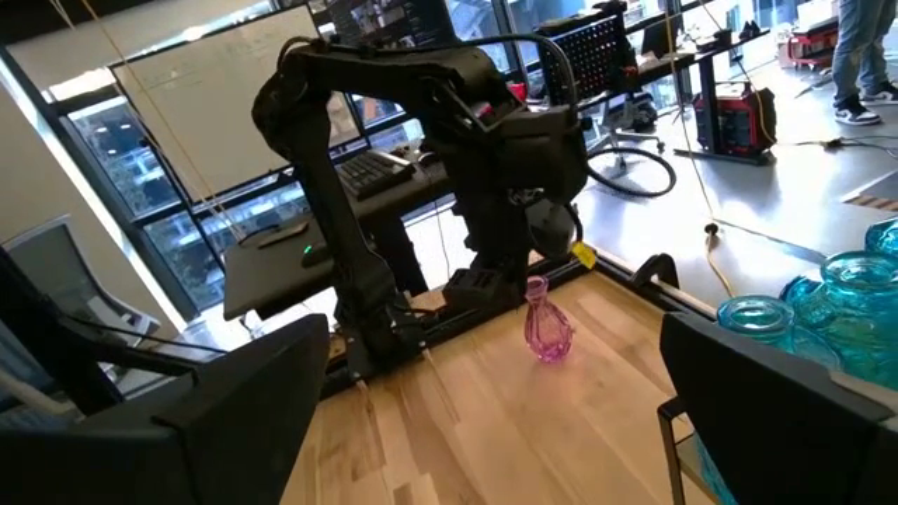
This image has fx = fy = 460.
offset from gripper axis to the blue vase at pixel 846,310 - right: 17.3 cm, down: 4.5 cm
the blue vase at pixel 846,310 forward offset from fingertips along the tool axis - 9.4 cm
